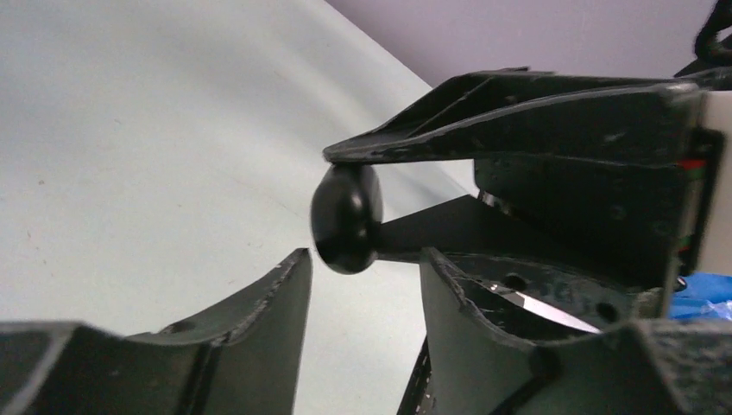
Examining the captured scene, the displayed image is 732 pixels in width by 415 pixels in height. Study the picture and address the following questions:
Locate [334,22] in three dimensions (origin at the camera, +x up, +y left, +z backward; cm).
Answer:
(35.9, 6.6, -71.9)

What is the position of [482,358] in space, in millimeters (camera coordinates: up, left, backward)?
(-27, -20, -67)

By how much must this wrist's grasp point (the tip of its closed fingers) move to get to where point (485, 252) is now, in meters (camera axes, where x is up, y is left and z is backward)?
(0.001, -0.049, -0.003)

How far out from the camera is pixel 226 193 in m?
0.46

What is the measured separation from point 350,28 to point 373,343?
59.2 cm

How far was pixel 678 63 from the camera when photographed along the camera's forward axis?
61.5cm

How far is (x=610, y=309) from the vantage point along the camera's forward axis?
12.9 centimetres

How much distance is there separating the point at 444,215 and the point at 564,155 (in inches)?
2.93

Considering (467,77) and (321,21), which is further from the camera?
(321,21)

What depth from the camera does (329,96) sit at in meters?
0.62

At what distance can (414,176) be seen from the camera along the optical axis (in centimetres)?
62.6

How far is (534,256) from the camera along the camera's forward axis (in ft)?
0.47

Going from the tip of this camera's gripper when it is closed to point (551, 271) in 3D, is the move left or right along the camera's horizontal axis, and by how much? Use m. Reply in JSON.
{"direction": "right", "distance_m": 0.070}

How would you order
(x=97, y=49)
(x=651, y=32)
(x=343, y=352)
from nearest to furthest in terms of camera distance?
(x=343, y=352) → (x=97, y=49) → (x=651, y=32)

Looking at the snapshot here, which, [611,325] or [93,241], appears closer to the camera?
[611,325]

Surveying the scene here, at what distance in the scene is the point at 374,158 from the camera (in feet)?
0.49

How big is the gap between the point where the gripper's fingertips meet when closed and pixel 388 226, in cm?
3.8

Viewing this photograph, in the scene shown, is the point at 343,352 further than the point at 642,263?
Yes

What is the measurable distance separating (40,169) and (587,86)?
484 mm

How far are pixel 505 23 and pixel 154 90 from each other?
0.60 metres

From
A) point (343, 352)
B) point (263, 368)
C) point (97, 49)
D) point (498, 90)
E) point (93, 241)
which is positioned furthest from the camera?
point (97, 49)

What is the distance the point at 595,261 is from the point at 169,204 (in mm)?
422

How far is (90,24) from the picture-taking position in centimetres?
47.9

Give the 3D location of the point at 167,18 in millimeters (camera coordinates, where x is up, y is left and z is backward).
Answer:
(277, 296, -539)

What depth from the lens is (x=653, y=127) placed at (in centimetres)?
10.0

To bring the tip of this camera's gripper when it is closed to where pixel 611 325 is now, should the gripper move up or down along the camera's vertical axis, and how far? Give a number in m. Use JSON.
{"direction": "down", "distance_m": 0.023}

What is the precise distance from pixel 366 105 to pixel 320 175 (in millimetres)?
189
